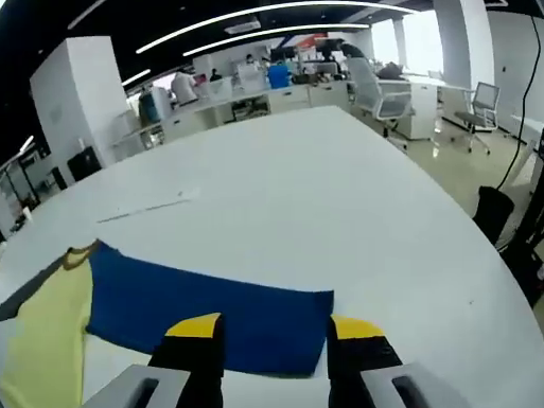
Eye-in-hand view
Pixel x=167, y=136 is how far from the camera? ~2160 millimetres
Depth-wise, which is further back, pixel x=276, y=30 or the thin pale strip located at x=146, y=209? Pixel x=276, y=30
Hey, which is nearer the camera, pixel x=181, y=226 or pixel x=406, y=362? Pixel x=406, y=362
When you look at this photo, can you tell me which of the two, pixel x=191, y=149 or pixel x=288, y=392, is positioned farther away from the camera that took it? Pixel x=191, y=149
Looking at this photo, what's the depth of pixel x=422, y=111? ~1987 millimetres
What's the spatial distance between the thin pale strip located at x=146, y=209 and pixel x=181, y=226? ~152 millimetres
